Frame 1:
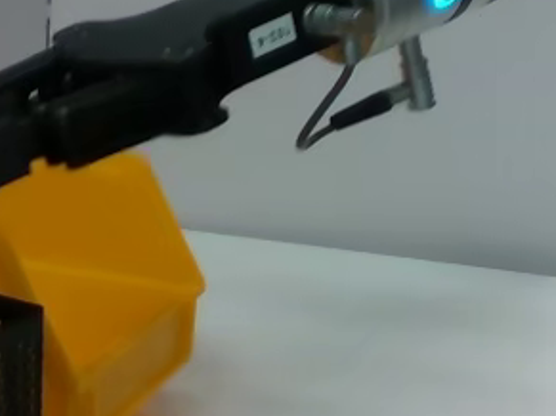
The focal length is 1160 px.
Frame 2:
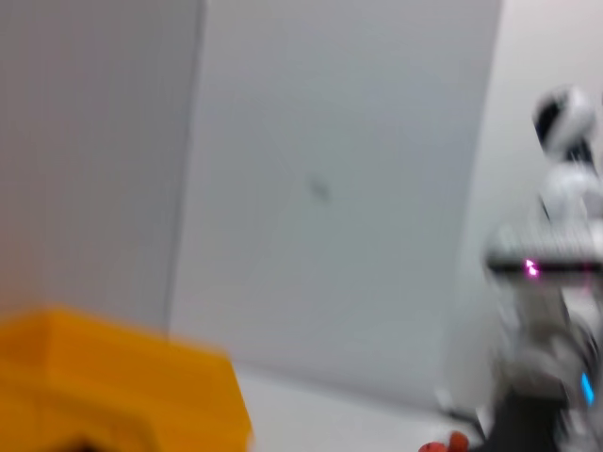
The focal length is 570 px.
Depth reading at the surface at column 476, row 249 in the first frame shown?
Depth: 33.9 inches.

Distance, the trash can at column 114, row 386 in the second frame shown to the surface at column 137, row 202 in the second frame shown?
I'd say 9.1 inches.

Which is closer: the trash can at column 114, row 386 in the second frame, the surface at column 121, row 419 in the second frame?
Pretty sure it's the surface at column 121, row 419 in the second frame.

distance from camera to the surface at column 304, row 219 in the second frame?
Somewhere near 32.0 inches.

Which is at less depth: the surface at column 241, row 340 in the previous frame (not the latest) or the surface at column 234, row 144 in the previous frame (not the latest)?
Closer: the surface at column 241, row 340 in the previous frame (not the latest)

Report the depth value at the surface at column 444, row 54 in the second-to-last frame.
Close to 32.7 inches.

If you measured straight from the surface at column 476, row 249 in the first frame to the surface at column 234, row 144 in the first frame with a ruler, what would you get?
About 7.6 inches.

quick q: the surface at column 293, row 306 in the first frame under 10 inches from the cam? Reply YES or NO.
NO

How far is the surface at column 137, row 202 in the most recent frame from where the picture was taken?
Maybe 26.9 inches.

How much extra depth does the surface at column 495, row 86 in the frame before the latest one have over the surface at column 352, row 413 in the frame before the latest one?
The gap is 9.9 inches.

